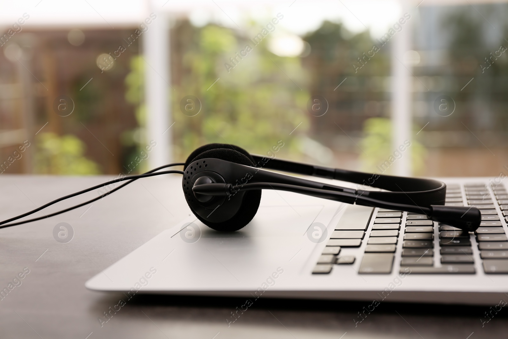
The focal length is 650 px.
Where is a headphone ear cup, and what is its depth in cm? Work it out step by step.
Location: (246, 200)
Edges: (224, 149), (238, 229)
Size in pixels = √((238 − 224)² + (229 − 149)²) = 81 px
Actual size ≈ 4.8 cm
Distance from the camera = focal length × actual size ÷ size in pixels = 650 × 4.8 ÷ 81 = 38.5 cm
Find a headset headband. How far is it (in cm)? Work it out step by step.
Location: (383, 182)
Edges: (252, 157), (444, 197)
Size in pixels = √((444 − 252)² + (197 − 157)²) = 196 px
Actual size ≈ 13.7 cm
Distance from the camera = focal length × actual size ÷ size in pixels = 650 × 13.7 ÷ 196 = 45.4 cm
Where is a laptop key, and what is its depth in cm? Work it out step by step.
Location: (440, 269)
Edges: (400, 270), (474, 269)
Size in pixels = √((474 − 400)² + (270 − 269)²) = 74 px
Actual size ≈ 3.3 cm
Distance from the camera = focal length × actual size ÷ size in pixels = 650 × 3.3 ÷ 74 = 29.0 cm
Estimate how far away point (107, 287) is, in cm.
30.2
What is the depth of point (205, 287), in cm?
29.8
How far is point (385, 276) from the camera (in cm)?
29.2
